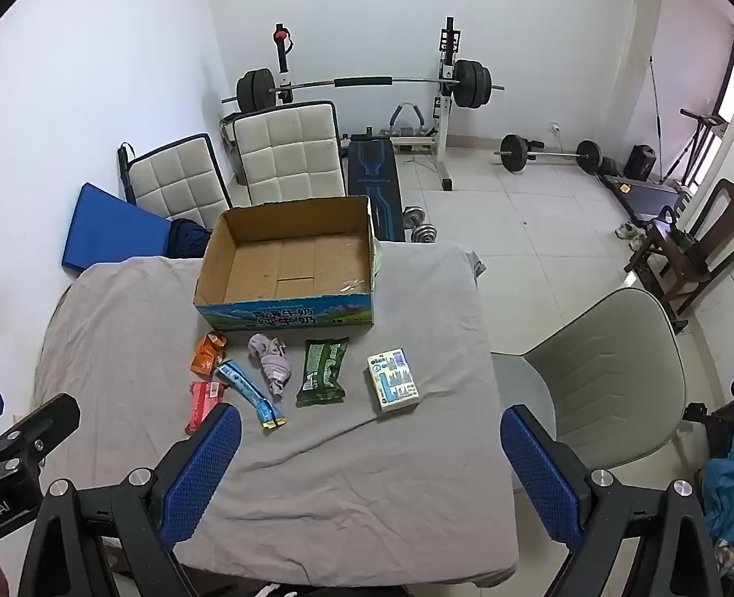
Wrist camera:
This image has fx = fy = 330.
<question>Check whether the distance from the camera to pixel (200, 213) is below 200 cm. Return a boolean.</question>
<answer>true</answer>
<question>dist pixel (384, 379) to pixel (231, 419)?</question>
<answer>~41.5 cm</answer>
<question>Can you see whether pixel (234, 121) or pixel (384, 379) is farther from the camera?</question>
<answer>pixel (234, 121)</answer>
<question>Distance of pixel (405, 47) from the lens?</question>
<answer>~160.0 cm</answer>
